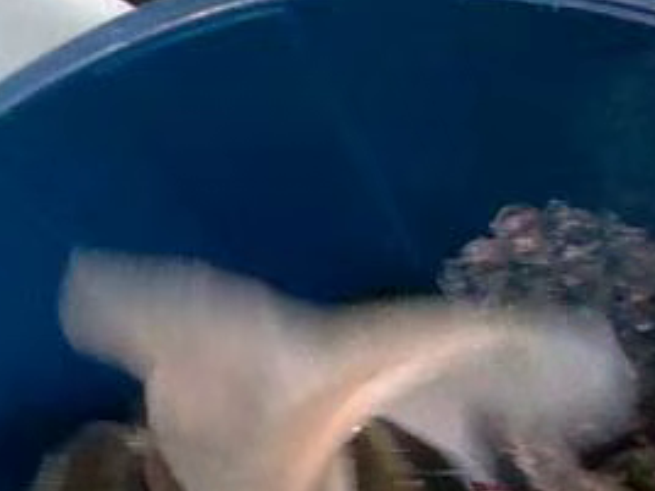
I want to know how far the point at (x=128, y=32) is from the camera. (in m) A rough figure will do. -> ~0.18 meters
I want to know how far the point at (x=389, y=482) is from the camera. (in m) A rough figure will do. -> ~0.09 meters
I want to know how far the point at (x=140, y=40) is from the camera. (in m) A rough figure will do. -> ~0.18 meters
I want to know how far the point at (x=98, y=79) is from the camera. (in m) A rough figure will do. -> ~0.18 meters
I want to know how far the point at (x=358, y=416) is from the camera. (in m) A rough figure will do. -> ~0.12 meters
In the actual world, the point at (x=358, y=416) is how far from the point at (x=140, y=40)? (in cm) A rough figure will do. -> ~9 centimeters
